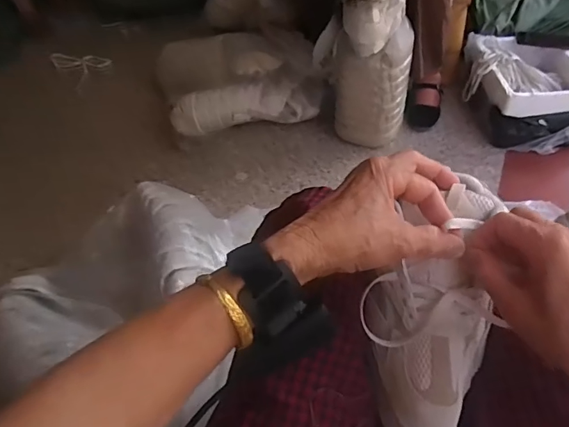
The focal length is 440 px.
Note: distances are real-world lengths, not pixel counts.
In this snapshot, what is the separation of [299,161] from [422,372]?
91.0cm

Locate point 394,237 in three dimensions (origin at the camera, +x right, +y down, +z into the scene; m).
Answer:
(0.074, 0.016, 0.291)

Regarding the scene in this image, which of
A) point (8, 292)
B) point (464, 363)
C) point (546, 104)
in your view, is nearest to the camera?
point (464, 363)

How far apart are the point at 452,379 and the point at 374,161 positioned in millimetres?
174

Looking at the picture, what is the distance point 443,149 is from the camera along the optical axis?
1198 mm

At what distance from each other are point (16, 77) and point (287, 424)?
2241 millimetres

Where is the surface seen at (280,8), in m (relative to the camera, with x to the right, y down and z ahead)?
(-0.011, -0.771, 1.644)

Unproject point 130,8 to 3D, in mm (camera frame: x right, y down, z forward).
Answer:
(-612, -825, 1814)

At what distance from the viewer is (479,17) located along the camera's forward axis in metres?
1.351

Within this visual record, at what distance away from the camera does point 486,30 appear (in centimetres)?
130.4

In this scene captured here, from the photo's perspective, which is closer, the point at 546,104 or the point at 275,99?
the point at 546,104

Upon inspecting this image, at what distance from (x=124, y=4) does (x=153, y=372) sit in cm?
189.8

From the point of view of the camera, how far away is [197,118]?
122.3 cm

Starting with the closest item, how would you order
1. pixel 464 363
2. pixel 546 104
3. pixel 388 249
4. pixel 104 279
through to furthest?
pixel 388 249 < pixel 464 363 < pixel 104 279 < pixel 546 104

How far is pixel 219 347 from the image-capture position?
26.6cm

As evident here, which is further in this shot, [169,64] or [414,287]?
[169,64]

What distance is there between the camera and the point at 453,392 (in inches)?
12.91

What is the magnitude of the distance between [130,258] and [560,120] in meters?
1.071

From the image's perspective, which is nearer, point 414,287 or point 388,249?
point 388,249

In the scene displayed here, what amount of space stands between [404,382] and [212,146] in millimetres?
1021

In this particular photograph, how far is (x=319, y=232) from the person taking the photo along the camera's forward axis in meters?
0.284

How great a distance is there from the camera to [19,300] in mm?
800

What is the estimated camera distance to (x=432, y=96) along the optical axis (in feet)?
4.076
